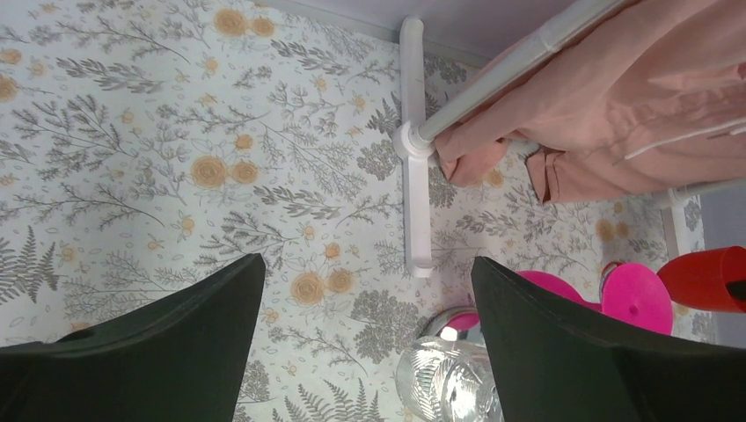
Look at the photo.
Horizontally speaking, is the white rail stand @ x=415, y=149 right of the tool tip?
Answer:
Yes.
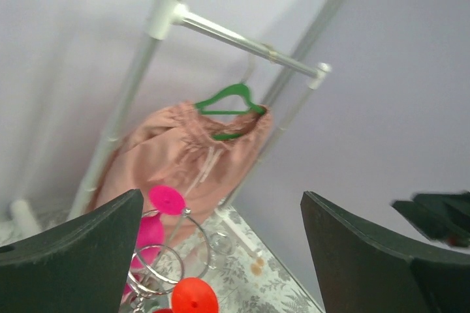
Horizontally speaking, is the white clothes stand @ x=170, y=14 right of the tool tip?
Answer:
No.
